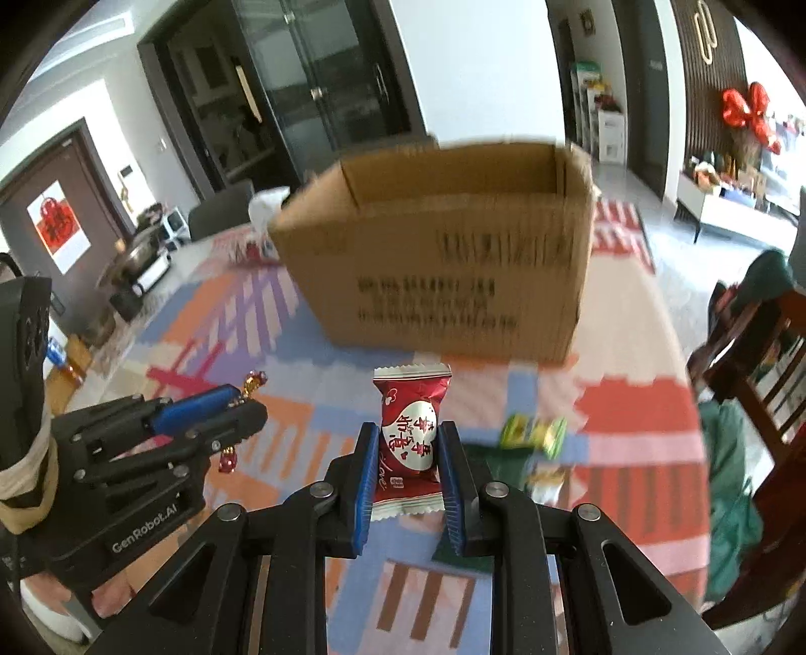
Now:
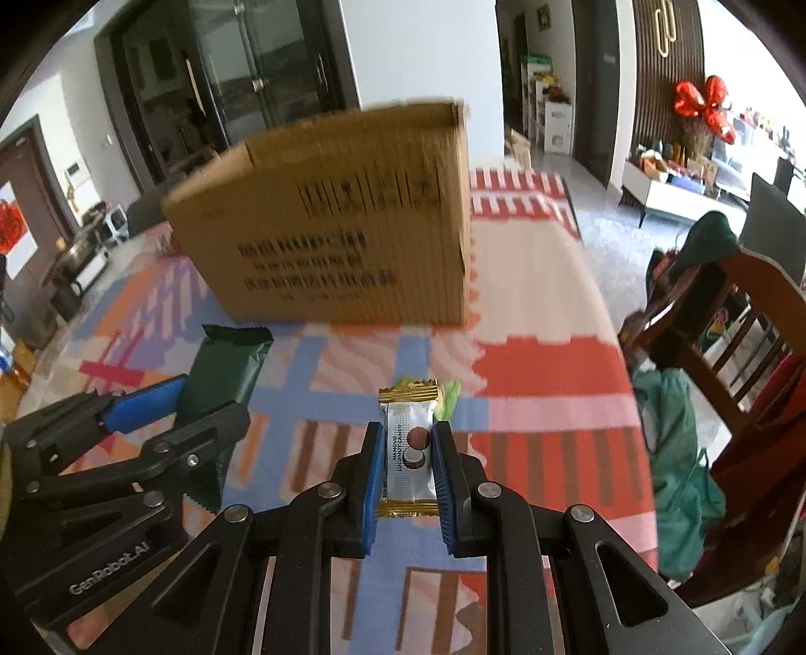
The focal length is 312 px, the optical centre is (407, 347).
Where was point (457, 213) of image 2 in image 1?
[581, 272]
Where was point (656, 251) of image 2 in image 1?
[719, 284]
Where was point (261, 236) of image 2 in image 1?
[386, 274]
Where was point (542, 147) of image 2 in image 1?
[597, 157]
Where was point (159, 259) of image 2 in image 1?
[232, 268]
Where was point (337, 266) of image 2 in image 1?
[461, 308]
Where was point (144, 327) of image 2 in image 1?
[224, 339]
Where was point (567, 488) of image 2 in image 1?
[647, 515]
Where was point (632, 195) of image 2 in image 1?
[687, 209]
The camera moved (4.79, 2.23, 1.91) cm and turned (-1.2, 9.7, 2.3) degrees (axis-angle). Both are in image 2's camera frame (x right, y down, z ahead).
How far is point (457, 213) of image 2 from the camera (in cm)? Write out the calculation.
Same point in image 1: (581, 272)
Lens distortion: too large to triangulate
Estimated depth ≈ 16.0 cm
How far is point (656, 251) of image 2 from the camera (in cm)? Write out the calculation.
Same point in image 1: (719, 284)
Lens distortion: too large to triangulate
Estimated depth ≈ 35.3 cm
